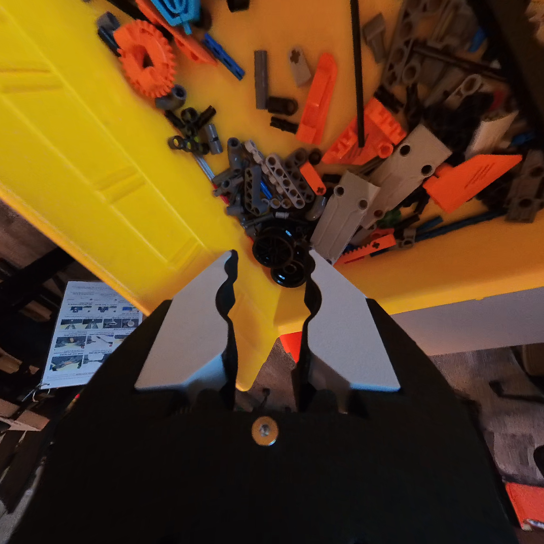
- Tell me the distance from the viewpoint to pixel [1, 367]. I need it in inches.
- 79.4in.
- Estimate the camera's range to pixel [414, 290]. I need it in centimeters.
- 14.0cm.
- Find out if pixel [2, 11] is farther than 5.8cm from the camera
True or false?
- True.
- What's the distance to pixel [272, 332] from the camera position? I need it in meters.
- 0.186m.
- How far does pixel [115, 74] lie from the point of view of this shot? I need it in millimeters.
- 121mm.
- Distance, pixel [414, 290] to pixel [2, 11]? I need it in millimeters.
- 228mm.
